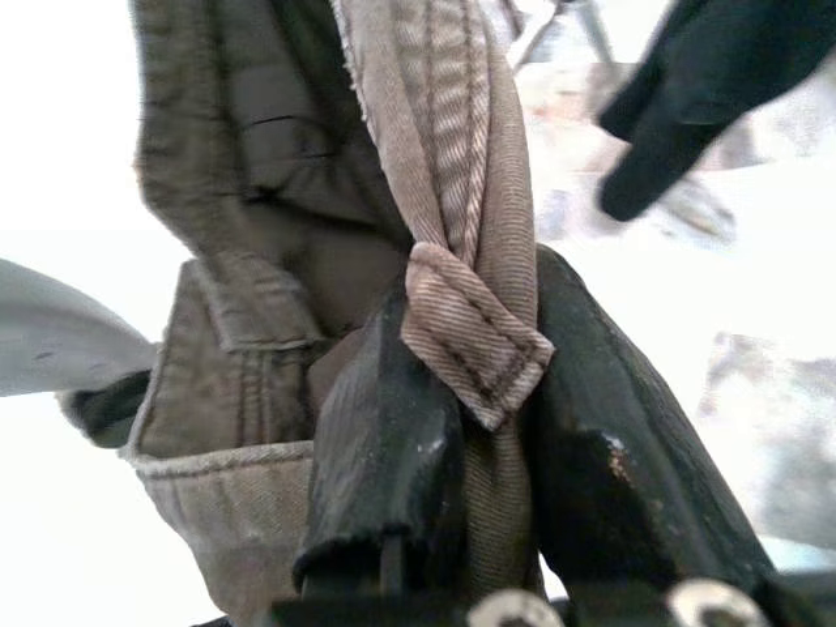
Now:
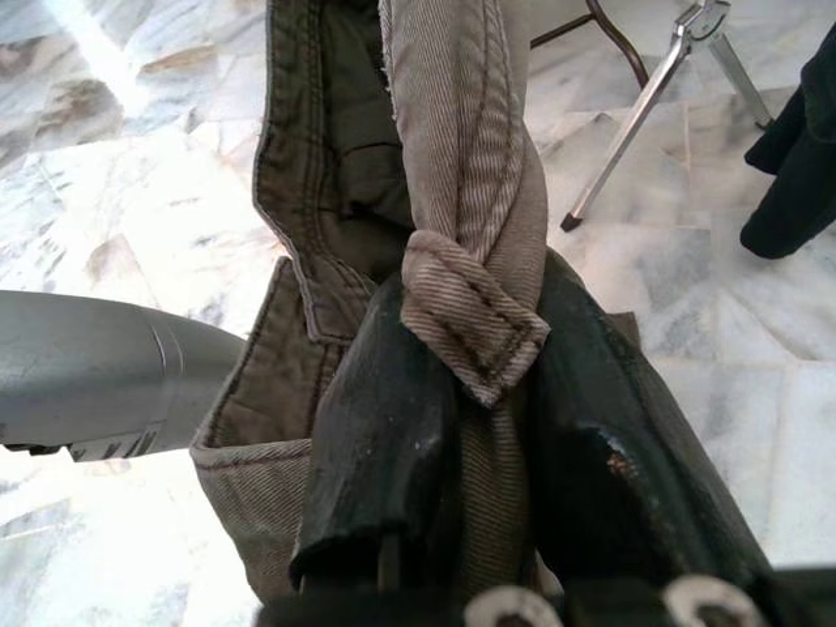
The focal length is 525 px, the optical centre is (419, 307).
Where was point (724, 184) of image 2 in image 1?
[583, 149]
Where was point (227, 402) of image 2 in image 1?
on the gripper
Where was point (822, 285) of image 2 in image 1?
[654, 249]
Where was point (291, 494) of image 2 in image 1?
on the gripper
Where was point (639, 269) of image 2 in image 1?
hidden
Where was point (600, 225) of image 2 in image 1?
hidden
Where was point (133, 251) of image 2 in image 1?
out of view
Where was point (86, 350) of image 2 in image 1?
out of view
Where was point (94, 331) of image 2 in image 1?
out of view
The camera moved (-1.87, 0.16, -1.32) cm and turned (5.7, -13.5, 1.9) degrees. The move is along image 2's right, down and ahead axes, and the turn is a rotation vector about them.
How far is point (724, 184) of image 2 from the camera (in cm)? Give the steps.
In image 1: (583, 149)
Lens distortion: small
Without the rotation = (583, 149) rotated by (-5.7, 13.5, -1.9) degrees = (721, 183)
Disparity in x = 721 − 724 = -3 px, too small to triangulate
Estimated depth ≈ 99.1 cm
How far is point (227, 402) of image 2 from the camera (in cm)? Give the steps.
In image 1: it moves with the camera, so can't triangulate
Estimated depth ≈ 9.1 cm
